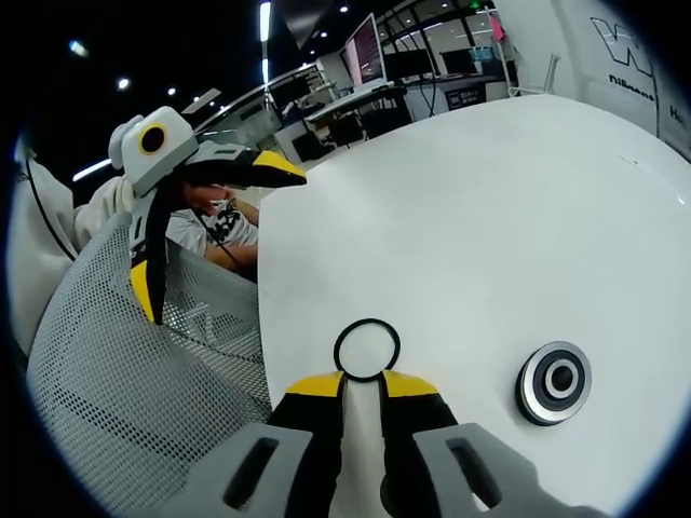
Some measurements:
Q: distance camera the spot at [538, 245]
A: 13.4 centimetres.
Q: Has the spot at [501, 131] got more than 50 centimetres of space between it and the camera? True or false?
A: False.
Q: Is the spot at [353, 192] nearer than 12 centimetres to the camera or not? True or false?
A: False.
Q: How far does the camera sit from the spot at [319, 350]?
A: 15.2 centimetres.
